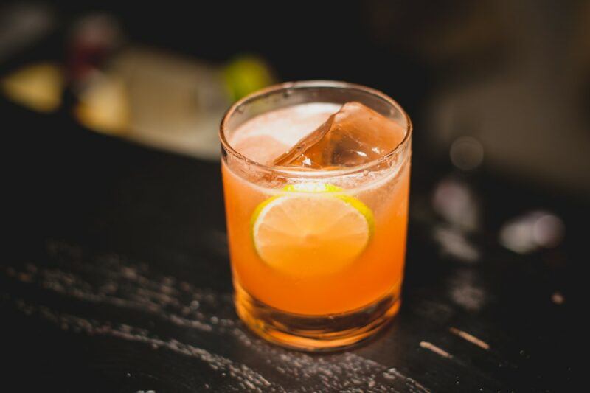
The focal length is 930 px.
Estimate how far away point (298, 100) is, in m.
0.439
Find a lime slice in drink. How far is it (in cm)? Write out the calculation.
Position in the image: (311, 229)
Endpoints: (252, 235), (373, 225)
Size in the image = √((373 − 252)² + (235 − 225)²) = 121 px
Physical size ≈ 5.1 cm
Distance from the camera = focal length × physical size ÷ size in the image = 930 × 5.1 ÷ 121 = 39.2 cm
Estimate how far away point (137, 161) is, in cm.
51.6
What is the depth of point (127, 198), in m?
0.492
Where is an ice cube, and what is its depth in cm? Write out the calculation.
Position in the image: (345, 140)
Endpoints: (274, 161), (398, 124)
Size in the image = √((398 − 274)² + (161 − 124)²) = 129 px
Physical size ≈ 5.6 cm
Distance from the camera = focal length × physical size ÷ size in the image = 930 × 5.6 ÷ 129 = 40.4 cm
